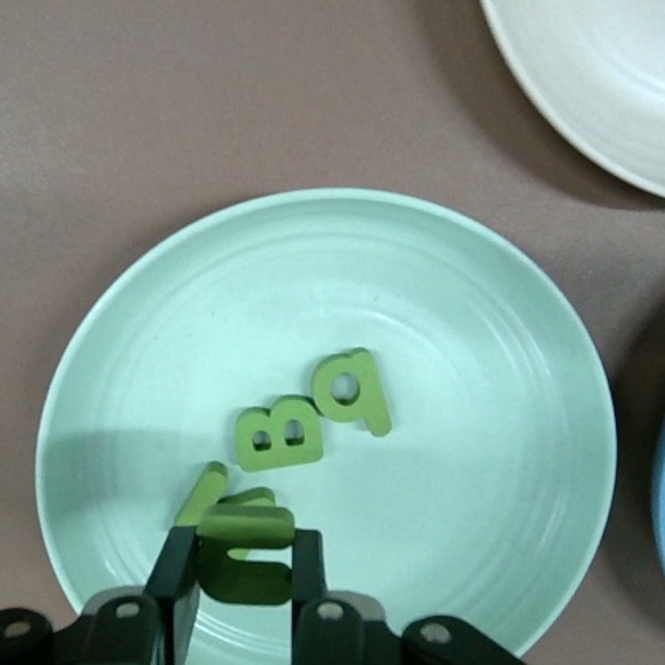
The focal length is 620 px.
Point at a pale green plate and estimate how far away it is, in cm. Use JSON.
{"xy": [465, 513], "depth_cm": 23.6}
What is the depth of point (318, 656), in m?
0.102
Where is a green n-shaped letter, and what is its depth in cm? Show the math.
Pixel: (283, 437)
Endpoints: (235, 439), (320, 426)
Apparent span = sqrt((320 - 235)^2 + (439 - 426)^2) = 86 px
Actual span ≈ 3.0 cm
Depth = focal length * actual span / apparent span = 620 * 3.0 / 86 = 21.6 cm
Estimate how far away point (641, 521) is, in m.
0.249
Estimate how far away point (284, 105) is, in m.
0.207
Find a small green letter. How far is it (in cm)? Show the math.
Pixel: (353, 402)
Endpoints: (318, 406), (381, 389)
Apparent span = sqrt((381 - 318)^2 + (406 - 389)^2) = 65 px
Actual span ≈ 2.3 cm
Depth = focal length * actual span / apparent span = 620 * 2.3 / 65 = 21.9 cm
